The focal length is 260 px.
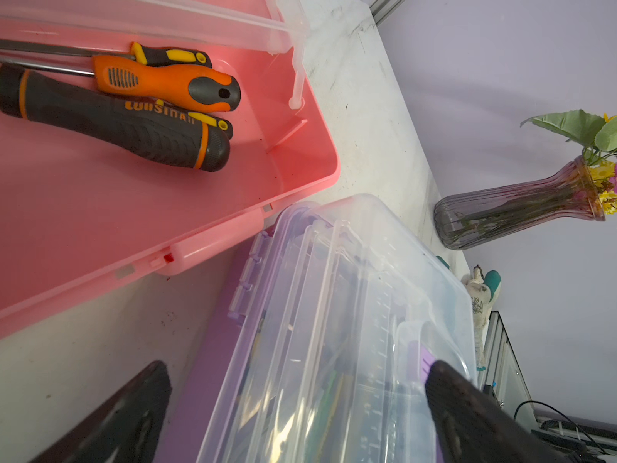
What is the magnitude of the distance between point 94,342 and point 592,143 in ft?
2.082

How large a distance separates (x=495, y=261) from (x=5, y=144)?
0.791m

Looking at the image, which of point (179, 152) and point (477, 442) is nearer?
point (477, 442)

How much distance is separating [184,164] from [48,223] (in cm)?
8.0

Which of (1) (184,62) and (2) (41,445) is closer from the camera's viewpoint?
(2) (41,445)

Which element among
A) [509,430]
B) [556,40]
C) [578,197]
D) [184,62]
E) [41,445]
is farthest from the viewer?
[556,40]

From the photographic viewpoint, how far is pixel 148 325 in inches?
6.36

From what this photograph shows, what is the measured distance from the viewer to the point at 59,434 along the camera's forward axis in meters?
0.127

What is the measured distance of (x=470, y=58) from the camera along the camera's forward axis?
52.9cm

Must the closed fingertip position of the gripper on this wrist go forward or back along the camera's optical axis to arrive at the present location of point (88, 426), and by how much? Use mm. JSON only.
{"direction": "back", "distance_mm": 31}

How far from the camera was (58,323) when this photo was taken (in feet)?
0.443

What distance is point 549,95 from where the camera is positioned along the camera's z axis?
48.3 centimetres

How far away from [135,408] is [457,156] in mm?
693

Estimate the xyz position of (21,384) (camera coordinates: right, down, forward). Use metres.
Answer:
(-0.138, 0.069, 0.122)

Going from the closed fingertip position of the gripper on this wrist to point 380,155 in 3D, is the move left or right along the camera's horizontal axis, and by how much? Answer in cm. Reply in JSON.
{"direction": "right", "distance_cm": 11.8}

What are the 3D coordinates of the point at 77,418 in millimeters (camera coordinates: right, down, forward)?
(-120, 91, 133)

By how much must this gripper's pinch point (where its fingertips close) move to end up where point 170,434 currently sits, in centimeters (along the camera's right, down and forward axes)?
(-8.1, 6.5, 5.9)

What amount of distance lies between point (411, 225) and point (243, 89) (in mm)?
330

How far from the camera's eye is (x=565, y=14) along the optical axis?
43.9 centimetres

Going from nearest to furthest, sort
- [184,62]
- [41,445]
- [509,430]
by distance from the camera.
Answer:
[509,430], [41,445], [184,62]

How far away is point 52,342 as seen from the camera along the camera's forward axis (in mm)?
132

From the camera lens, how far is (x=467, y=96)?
554 mm

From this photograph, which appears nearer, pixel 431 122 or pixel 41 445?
pixel 41 445

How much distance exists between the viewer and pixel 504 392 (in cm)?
57.7

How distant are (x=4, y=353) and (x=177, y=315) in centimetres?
7.8

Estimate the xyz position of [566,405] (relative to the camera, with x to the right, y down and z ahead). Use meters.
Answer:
(0.635, 0.401, 0.655)

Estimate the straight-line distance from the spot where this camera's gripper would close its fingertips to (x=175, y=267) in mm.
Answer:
70
